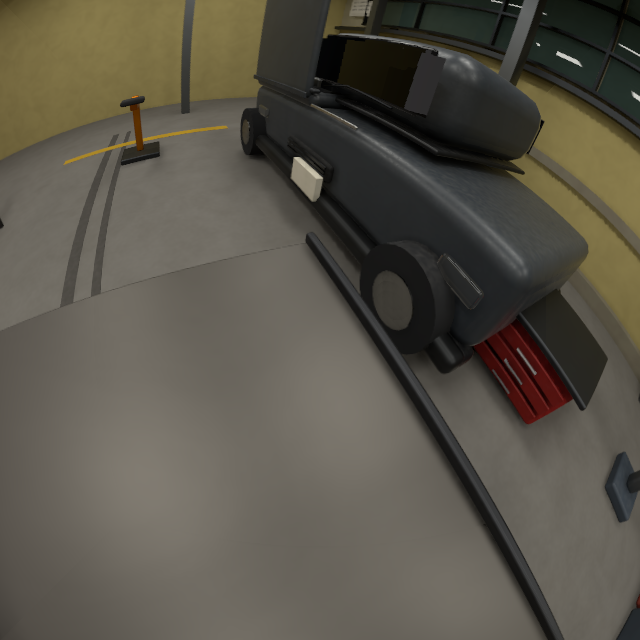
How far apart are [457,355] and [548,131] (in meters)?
4.077

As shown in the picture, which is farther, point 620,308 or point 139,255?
point 620,308

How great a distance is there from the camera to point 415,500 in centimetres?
47.7

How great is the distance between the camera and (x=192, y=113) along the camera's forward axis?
4552mm

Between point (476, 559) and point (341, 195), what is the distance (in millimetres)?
2137

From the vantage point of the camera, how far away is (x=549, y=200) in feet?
9.982

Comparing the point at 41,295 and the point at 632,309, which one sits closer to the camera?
the point at 41,295

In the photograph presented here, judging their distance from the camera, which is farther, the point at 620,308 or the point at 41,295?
the point at 620,308

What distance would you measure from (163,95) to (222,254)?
21.737 feet

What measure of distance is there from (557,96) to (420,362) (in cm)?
439.2

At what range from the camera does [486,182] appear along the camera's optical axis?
5.130ft

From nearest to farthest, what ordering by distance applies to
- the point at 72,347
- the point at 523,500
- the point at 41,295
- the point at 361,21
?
the point at 72,347 → the point at 523,500 → the point at 41,295 → the point at 361,21

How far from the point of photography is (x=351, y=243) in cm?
184.5

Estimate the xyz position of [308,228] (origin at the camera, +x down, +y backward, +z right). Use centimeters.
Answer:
(-79.1, -240.6, -9.9)

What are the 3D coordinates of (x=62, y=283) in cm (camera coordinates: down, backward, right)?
(-28.4, -160.0, -200.5)

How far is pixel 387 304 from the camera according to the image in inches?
63.28

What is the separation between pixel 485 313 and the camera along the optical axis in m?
1.216

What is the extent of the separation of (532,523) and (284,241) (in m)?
2.740

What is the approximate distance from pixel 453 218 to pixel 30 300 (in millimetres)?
2939

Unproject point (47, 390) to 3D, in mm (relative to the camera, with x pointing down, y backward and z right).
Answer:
(165, -445, -637)

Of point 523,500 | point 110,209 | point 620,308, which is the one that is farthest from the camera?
point 620,308

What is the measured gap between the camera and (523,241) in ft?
3.656

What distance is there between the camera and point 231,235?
2188 millimetres
